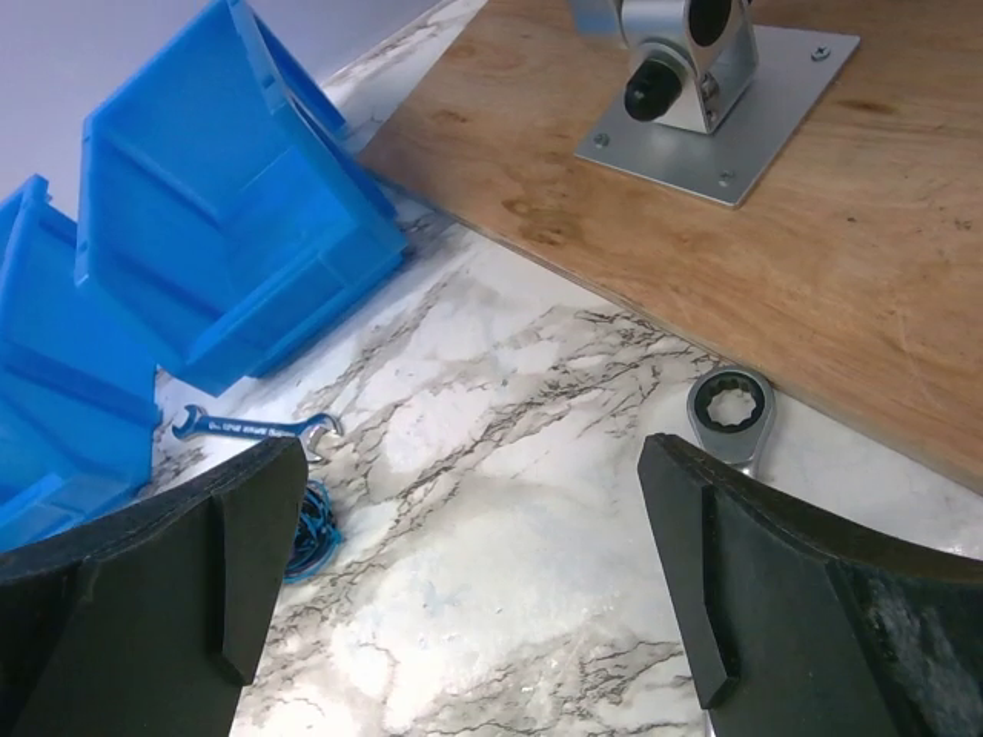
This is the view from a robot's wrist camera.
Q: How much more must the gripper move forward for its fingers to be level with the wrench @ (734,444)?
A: 4.3 centimetres
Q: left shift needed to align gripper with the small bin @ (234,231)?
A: Yes
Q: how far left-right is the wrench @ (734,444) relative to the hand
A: 9.7 centimetres to the right
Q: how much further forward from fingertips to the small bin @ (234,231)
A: 31.7 centimetres
